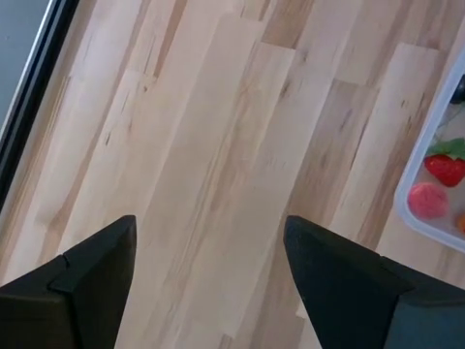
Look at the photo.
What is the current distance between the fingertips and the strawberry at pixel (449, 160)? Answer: 24.8 centimetres
